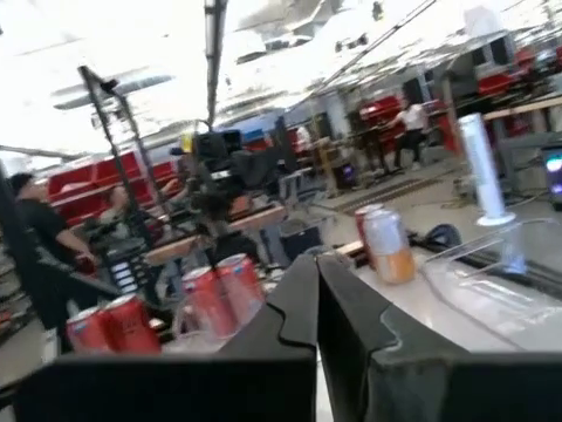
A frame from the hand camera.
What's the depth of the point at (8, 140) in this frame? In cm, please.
424

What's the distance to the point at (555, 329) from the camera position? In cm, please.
41

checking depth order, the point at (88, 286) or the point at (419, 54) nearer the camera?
point at (88, 286)

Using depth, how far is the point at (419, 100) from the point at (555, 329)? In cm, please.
491

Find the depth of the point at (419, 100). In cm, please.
482

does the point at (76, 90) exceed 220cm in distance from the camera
Yes

